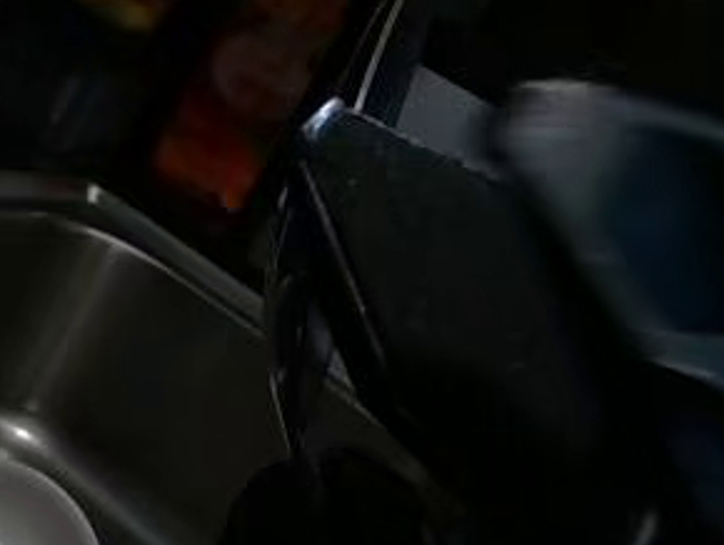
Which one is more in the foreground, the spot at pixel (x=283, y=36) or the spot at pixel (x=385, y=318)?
The spot at pixel (x=385, y=318).
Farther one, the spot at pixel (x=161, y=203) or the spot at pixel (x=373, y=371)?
The spot at pixel (x=161, y=203).
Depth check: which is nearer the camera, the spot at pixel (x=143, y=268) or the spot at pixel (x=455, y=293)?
The spot at pixel (x=455, y=293).
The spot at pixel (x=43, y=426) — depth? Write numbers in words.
Sixty-eight centimetres.
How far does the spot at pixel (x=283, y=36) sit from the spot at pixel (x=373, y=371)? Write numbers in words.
Seventy centimetres.
